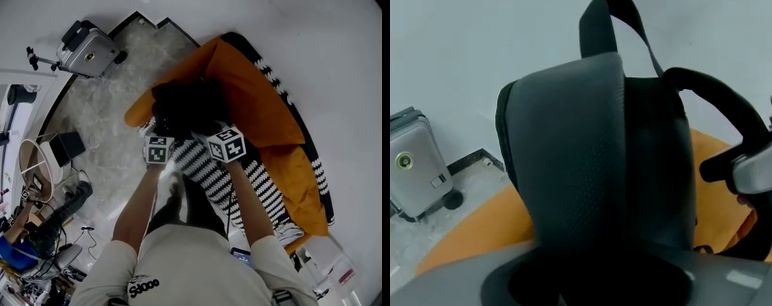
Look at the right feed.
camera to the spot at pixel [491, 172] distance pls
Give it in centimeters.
101.5 centimeters
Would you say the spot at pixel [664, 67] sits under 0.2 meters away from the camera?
no
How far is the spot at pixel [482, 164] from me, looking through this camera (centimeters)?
104.7 centimeters
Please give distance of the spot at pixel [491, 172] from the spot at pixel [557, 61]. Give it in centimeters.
90.6 centimeters
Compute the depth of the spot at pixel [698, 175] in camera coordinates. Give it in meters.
0.287 meters
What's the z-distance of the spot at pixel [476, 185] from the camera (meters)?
0.890 meters
